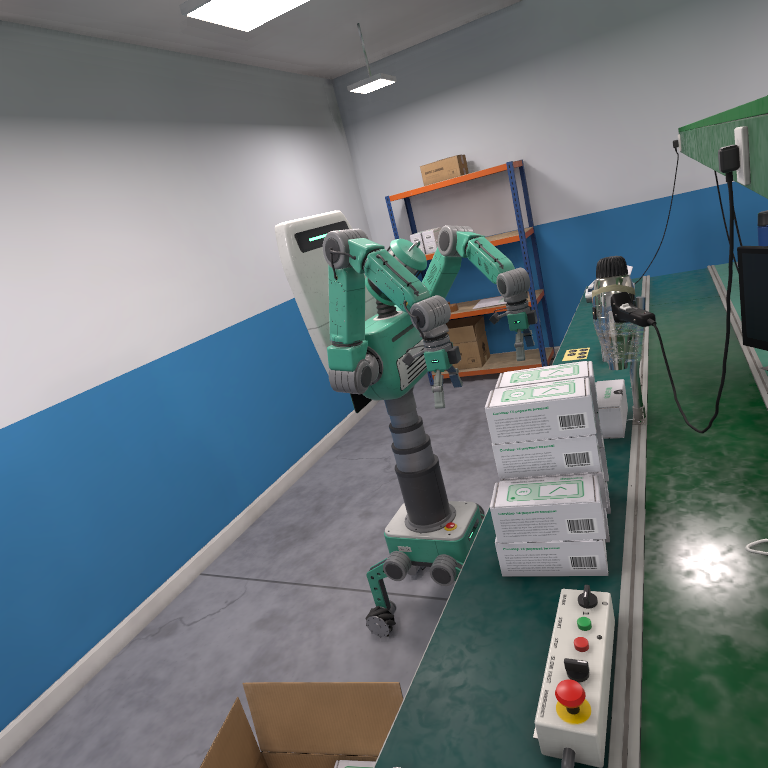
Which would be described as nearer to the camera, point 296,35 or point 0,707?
point 0,707

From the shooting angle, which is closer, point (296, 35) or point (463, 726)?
point (463, 726)

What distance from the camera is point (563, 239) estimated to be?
424.7 centimetres

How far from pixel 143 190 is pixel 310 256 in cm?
155.0

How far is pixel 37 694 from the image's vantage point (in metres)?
2.123

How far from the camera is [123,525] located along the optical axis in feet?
8.228

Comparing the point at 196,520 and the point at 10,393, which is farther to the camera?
the point at 196,520

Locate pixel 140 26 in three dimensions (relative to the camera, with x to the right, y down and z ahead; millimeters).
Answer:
(-1158, -1700, 2617)

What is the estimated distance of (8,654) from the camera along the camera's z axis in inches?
80.59

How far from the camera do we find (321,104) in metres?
4.344

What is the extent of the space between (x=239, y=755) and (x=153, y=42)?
10.410 feet

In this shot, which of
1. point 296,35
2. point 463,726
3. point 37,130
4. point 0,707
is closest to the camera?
point 463,726

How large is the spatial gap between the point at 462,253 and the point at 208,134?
2.194 m

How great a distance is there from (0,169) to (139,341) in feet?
2.870

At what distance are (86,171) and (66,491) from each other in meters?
1.429

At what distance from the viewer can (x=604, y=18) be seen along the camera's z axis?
3.632 meters

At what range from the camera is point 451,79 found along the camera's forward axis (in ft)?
13.604

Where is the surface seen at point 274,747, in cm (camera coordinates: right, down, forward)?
(-28.5, 94.7, 143.3)

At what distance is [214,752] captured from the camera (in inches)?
50.07

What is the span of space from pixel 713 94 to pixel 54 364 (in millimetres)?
4123

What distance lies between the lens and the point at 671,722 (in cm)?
76.5

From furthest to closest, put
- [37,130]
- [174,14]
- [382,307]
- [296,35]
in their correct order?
[296,35] → [174,14] → [37,130] → [382,307]

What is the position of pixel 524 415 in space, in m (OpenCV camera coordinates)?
(0.281, 0.063, 1.100)
